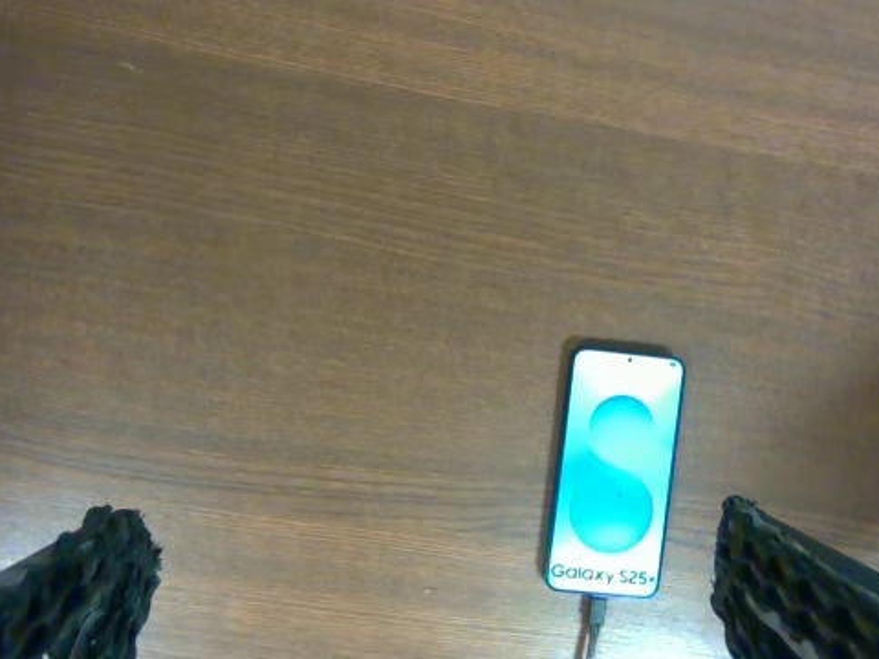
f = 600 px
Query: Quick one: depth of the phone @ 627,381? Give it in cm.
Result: Around 38.1 centimeters.
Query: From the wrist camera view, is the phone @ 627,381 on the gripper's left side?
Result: No
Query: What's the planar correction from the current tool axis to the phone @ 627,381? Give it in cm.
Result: 12.1 centimeters right, then 12.5 centimeters down.
